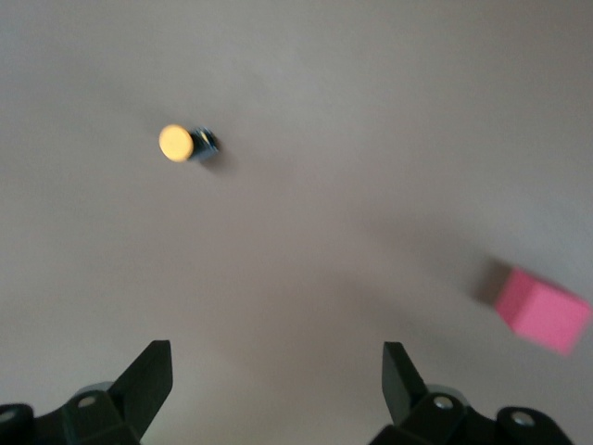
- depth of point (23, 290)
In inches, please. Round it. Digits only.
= 23
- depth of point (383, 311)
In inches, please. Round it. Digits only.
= 19
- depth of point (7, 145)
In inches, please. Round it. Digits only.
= 21
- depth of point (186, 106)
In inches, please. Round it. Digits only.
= 19
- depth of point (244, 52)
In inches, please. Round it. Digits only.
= 18
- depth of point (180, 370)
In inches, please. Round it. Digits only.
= 22
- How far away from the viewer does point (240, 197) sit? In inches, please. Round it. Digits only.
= 19
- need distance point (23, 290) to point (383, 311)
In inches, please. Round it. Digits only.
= 23
